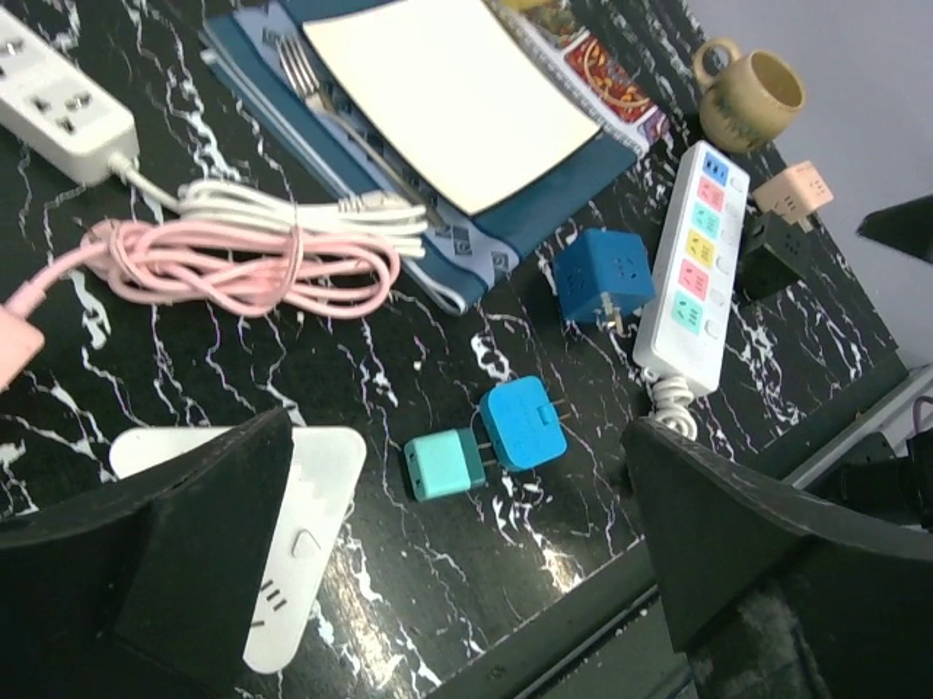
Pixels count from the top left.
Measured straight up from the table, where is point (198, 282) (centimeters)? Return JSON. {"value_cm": 3.4}
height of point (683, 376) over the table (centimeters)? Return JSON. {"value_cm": 2.7}
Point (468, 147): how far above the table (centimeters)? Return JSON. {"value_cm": 1.8}
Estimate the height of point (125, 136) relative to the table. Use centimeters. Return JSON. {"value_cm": 2.4}
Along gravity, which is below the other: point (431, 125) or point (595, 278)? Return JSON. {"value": "point (431, 125)"}
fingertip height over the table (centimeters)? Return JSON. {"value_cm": 24.3}
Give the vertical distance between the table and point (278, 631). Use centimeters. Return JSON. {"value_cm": 3.4}
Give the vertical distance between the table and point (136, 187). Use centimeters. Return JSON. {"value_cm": 0.0}
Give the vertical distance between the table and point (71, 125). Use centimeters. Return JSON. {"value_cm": 3.0}
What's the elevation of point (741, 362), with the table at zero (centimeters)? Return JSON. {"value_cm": 0.0}
